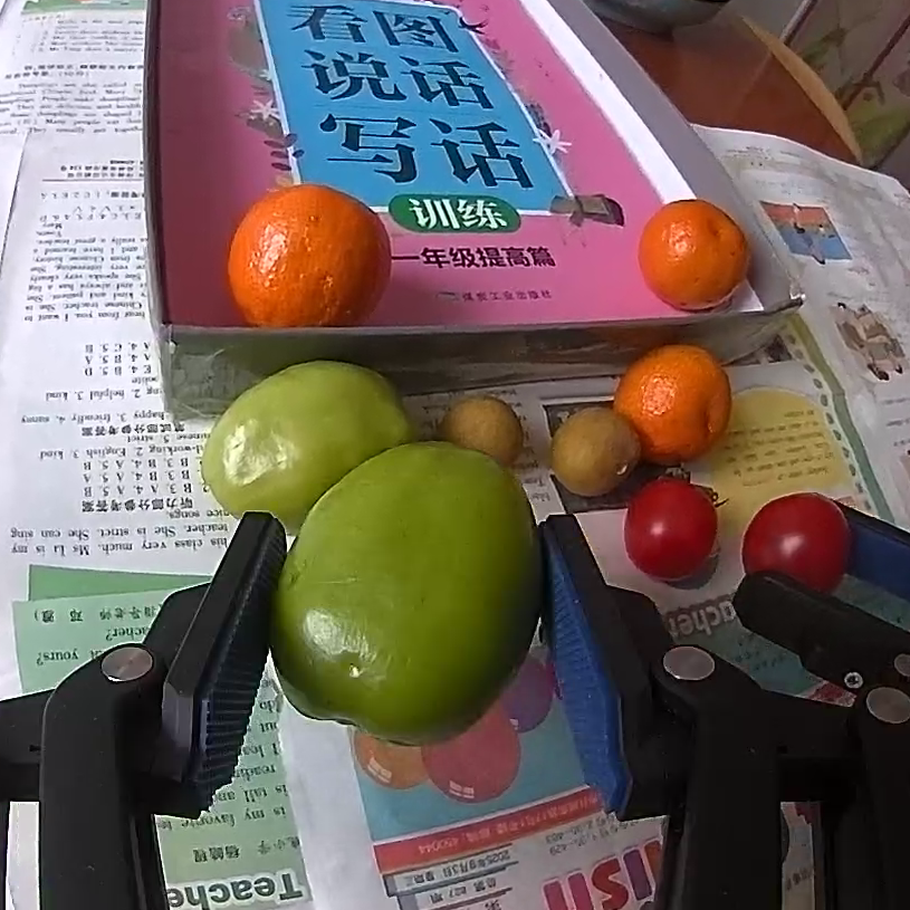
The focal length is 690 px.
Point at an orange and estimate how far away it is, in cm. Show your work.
Pixel: (308, 258)
Opposite edges: (228, 255), (390, 255)
Apparent size = 390 − 228 = 162 px
Physical size ≈ 4.2 cm
Depth = focal length × physical size / apparent size = 690 × 4.2 / 162 = 17.9 cm
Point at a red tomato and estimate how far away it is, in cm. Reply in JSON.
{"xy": [798, 535], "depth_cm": 15.1}
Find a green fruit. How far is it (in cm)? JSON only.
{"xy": [408, 595], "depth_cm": 9.4}
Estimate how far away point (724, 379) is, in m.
0.20
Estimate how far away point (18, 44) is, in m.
0.26
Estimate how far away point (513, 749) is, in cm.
15.3
